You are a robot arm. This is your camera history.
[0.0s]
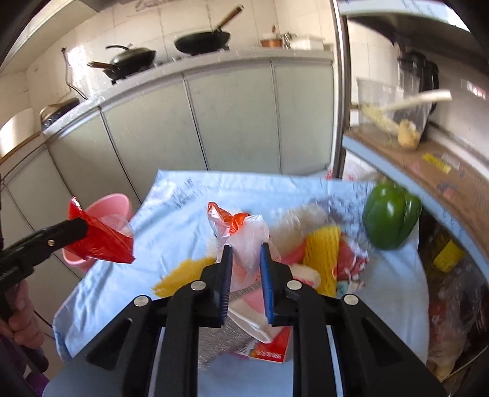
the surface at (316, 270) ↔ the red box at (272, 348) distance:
86 mm.
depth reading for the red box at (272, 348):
133 mm.
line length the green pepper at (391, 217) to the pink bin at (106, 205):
604 mm.
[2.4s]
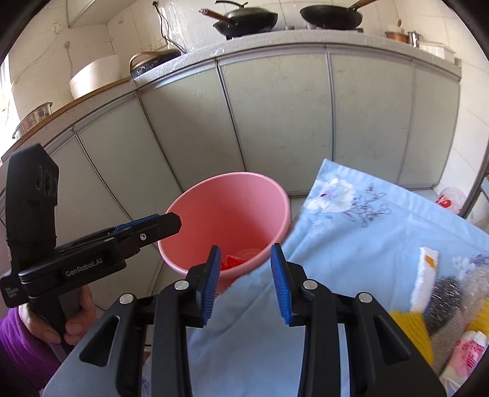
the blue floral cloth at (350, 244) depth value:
214 mm.
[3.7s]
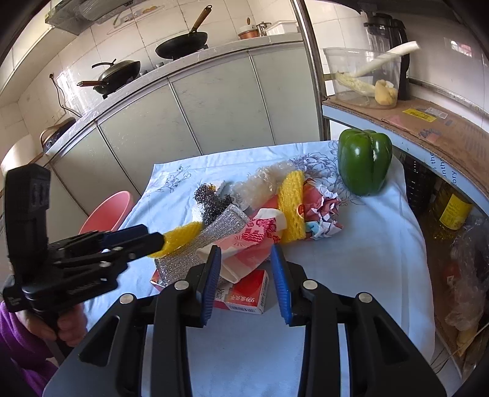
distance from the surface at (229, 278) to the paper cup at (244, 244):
35 mm.
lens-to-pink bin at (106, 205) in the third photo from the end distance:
413 mm.
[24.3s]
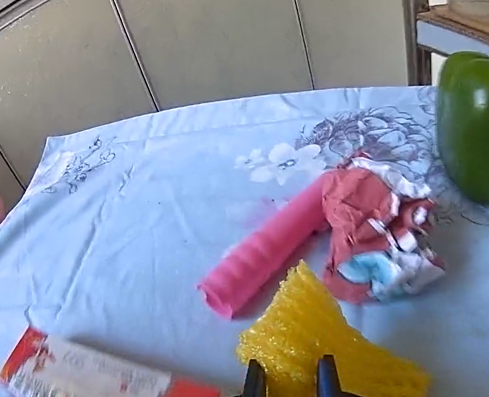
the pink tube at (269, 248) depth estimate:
191 mm.
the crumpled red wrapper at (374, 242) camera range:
152 mm.
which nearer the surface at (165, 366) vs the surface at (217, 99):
The surface at (165, 366).
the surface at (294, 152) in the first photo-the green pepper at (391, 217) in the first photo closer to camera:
The green pepper at (391, 217) in the first photo.
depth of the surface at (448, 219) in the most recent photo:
192 mm.
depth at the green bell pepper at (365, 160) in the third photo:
188 mm.
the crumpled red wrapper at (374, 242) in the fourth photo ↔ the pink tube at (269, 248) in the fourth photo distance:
58 mm.
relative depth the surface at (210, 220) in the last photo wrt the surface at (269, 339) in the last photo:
136 mm.
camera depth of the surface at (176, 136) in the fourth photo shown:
352 mm.
